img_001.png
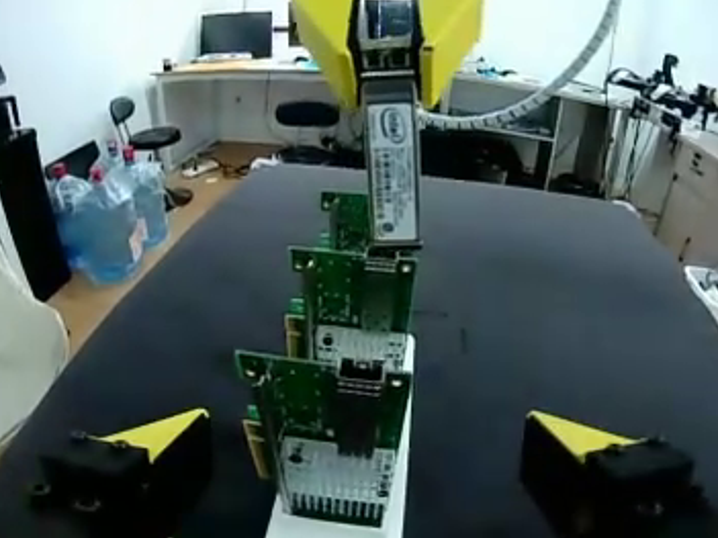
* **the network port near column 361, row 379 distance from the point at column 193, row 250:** 406 mm
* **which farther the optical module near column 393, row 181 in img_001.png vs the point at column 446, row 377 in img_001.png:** The point at column 446, row 377 in img_001.png
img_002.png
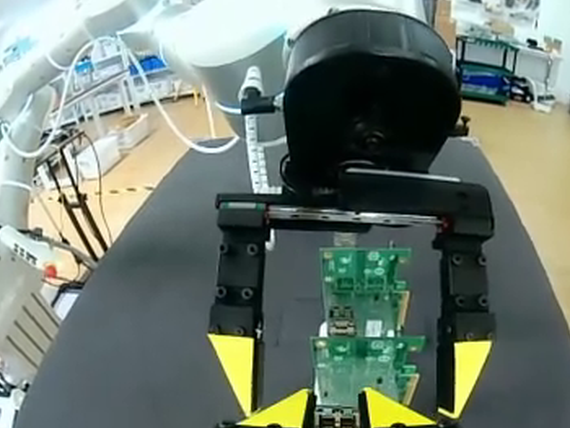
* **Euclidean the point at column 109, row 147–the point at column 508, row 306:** 3330 mm
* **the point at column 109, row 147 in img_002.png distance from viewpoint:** 2929 mm
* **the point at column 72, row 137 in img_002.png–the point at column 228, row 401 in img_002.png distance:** 1481 mm
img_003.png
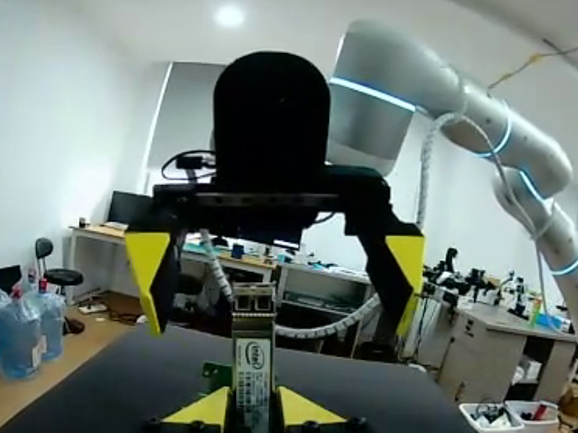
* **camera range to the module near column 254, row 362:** 104 mm
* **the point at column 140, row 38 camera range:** 2591 mm
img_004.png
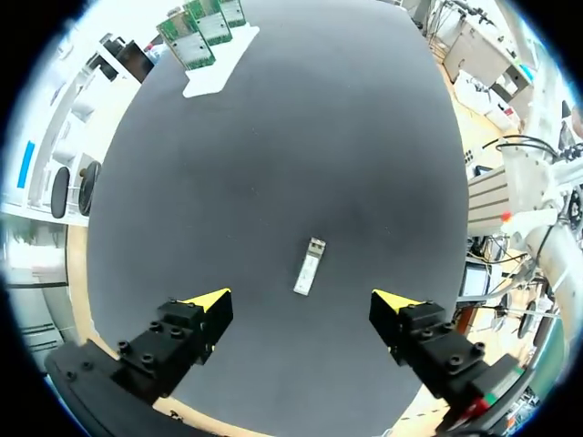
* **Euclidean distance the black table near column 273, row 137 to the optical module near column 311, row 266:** 151 mm
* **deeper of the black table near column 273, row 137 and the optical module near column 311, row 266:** The black table
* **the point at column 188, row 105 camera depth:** 229 mm
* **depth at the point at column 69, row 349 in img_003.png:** 1653 mm
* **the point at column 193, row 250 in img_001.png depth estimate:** 493 mm
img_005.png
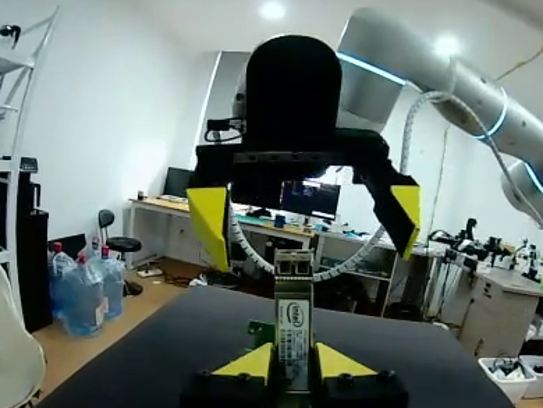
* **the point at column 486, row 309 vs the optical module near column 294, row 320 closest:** The optical module near column 294, row 320
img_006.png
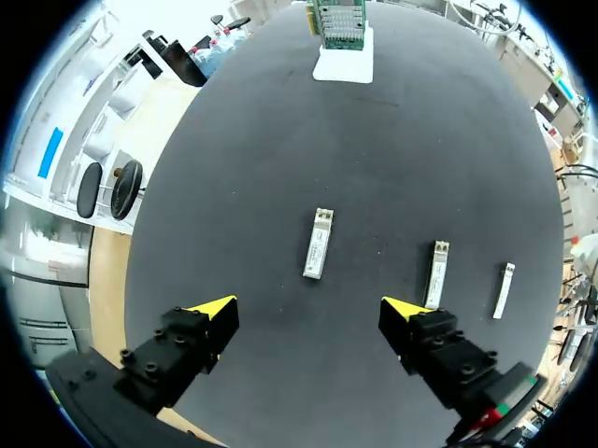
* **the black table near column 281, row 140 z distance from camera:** 195 mm
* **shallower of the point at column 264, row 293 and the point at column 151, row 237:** The point at column 264, row 293
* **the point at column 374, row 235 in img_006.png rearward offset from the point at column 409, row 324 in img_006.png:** 91 mm
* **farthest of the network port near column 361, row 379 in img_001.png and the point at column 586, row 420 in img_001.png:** The point at column 586, row 420 in img_001.png
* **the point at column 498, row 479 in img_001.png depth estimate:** 259 mm
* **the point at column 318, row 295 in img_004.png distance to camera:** 183 mm
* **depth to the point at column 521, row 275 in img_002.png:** 364 mm
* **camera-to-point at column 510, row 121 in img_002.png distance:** 2746 mm
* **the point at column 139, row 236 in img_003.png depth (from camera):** 141 mm
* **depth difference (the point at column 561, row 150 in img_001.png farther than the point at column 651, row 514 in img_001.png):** 2571 mm
